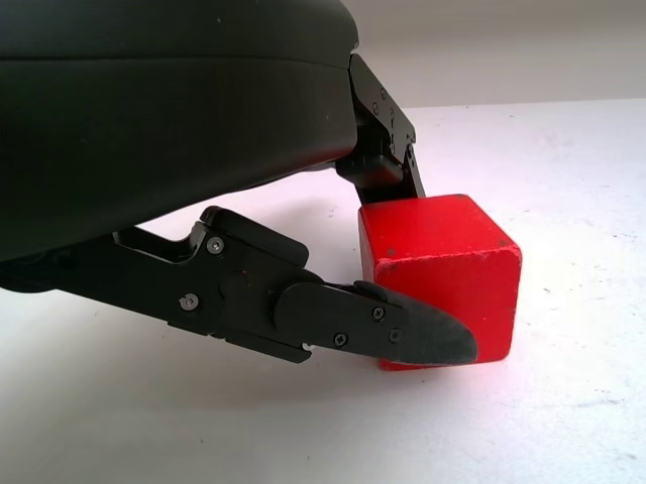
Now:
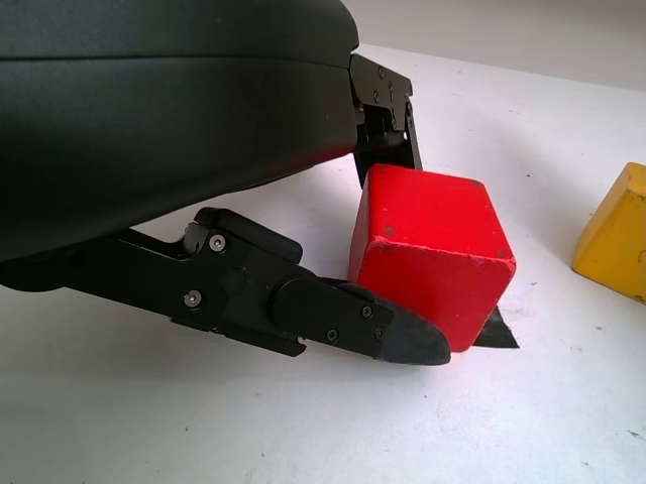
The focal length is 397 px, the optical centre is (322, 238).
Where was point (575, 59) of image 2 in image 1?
out of view
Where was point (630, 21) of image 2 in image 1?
out of view
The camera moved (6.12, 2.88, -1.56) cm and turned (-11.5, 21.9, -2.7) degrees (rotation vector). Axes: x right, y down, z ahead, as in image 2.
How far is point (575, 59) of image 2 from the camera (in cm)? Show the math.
Match in image 1: out of view, so can't triangulate
Estimated depth ≈ 42.8 cm
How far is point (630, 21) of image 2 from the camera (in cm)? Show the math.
Match in image 1: out of view, so can't triangulate
Estimated depth ≈ 40.8 cm
